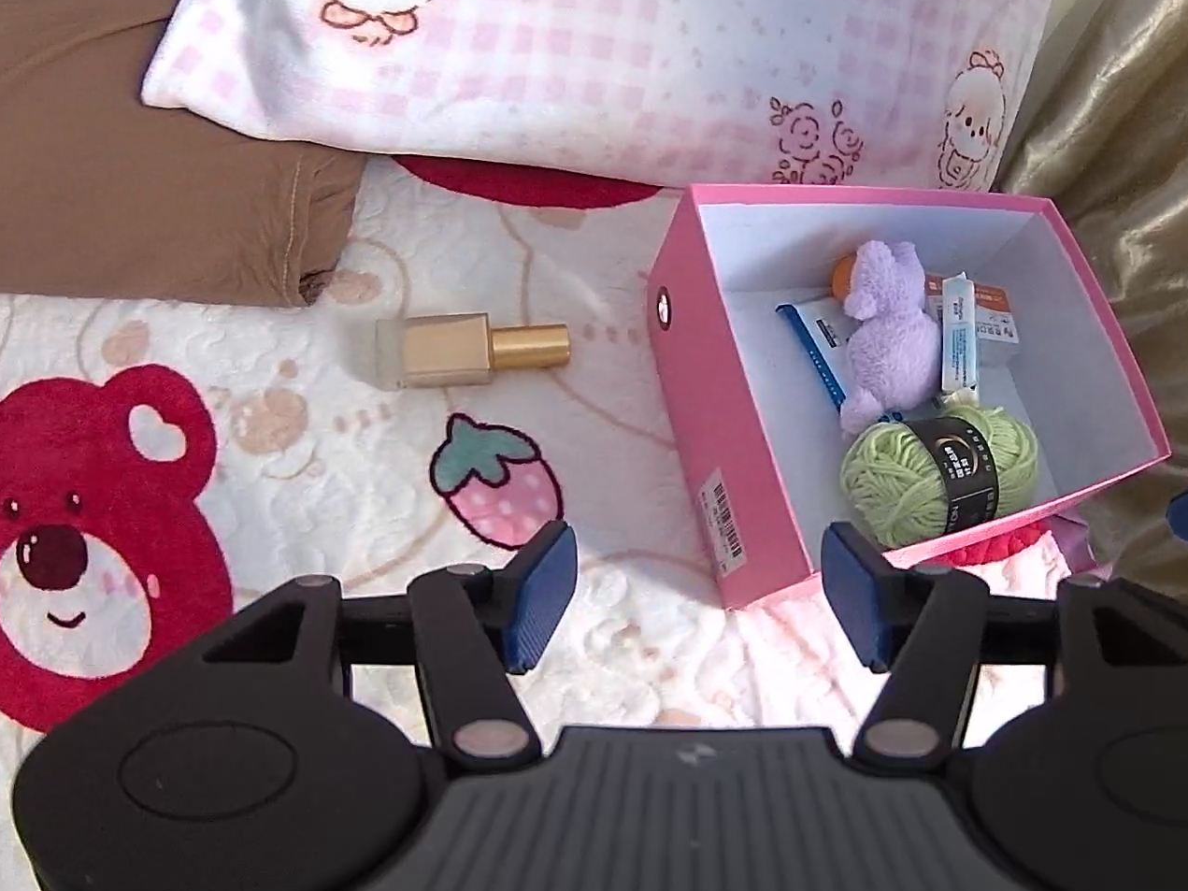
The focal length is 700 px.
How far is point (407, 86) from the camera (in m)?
0.317
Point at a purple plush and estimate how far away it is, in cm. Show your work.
Pixel: (896, 343)
Opposite edges: (889, 411), (894, 245)
Span in the image = √((894 − 889)² + (411 − 245)²) = 166 px
Real span ≈ 10.2 cm
Depth = focal length × real span ÷ span in the image = 700 × 10.2 ÷ 166 = 43.0 cm
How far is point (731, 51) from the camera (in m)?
0.419
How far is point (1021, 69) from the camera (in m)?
0.537
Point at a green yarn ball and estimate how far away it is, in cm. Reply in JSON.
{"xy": [891, 478], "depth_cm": 35.7}
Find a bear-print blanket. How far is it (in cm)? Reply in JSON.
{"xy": [143, 466], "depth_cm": 29.3}
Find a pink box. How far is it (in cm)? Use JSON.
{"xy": [761, 444], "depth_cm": 29.3}
